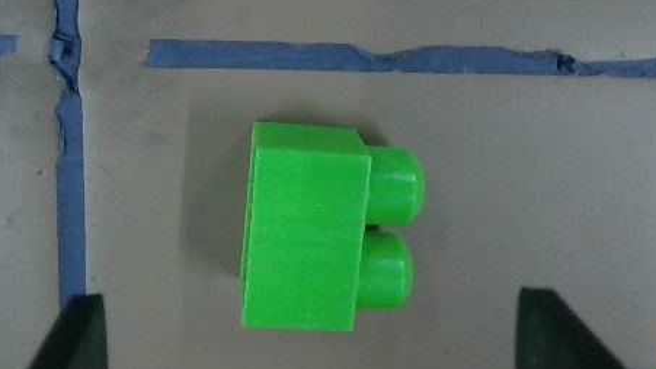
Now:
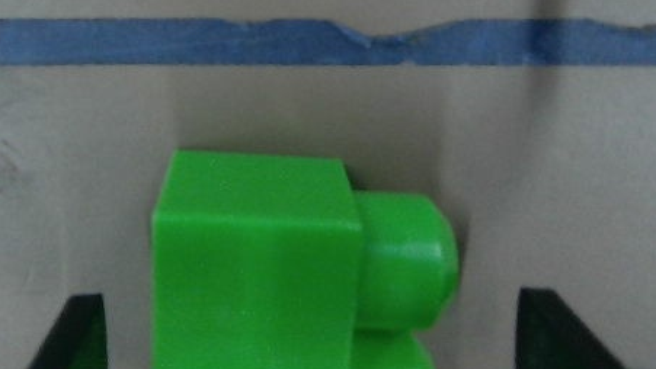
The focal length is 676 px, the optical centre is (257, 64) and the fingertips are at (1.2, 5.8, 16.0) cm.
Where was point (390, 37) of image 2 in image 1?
[386, 55]
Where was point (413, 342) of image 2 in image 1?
[398, 240]
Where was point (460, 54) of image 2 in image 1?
[426, 66]
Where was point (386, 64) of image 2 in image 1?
[383, 71]
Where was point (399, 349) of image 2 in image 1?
[390, 241]
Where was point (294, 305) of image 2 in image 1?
[331, 204]
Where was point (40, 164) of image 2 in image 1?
[170, 130]
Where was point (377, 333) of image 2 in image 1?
[377, 230]
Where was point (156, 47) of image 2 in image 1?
[246, 58]
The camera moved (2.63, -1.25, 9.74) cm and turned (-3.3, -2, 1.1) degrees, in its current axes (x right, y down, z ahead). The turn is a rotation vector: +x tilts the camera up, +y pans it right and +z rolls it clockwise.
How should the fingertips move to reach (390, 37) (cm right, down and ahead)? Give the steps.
In image 1: (386, 55)
Lens distortion: small
Without the rotation = (386, 55) rotated by (3.3, 2, -1.1) degrees = (410, 13)
Shift in y = 13 - 37 = -24 px
Pixels from centre = 13 - 64 = -51 px
Depth = (focal length * move down - pixels from centre * move ahead) / shift = (676 * (-1.25) - (-51) * 9.74) / (-24) = (-845 - (-496.74)) / (-24) = -348.26 / (-24) = 14.5 cm
Right of the camera = (x - centre x) * depth / focal length = (390 - 257) * 14.5 / 676 = 2.9 cm
Down from the camera = (y - centre y) * depth / focal length = (37 - 64) * 14.5 / 676 = -0.6 cm
From the fingertips = (right, down, depth) - fingertips = (2.9, -0.6, 14.5) - (1.2, 5.8, 16.0) = (1.7, -6.4, -1.5) cm
If I closed now, would that point be between the fingertips? no
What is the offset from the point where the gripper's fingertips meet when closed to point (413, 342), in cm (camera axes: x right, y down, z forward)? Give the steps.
In image 1: (398, 240)
Lens distortion: small
Without the rotation = (398, 240) rotated by (3.3, 2, -1.1) degrees = (424, 197)
Shift in y = 197 - 342 = -145 px
Pixels from centre = 197 - 64 = 133 px
Depth = (focal length * move down - pixels from centre * move ahead) / shift = (676 * (-1.25) - 133 * 9.74) / (-145) = (-845 - 1295.42) / (-145) = -2140.42 / (-145) = 14.8 cm
Right of the camera = (x - centre x) * depth / focal length = (413 - 257) * 14.8 / 676 = 3.4 cm
Down from the camera = (y - centre y) * depth / focal length = (342 - 64) * 14.8 / 676 = 6.1 cm
From the fingertips = (right, down, depth) - fingertips = (3.4, 6.1, 14.8) - (1.2, 5.8, 16.0) = (2.2, 0.3, -1.2) cm
If I closed now, would that point be between the fingertips? maybe
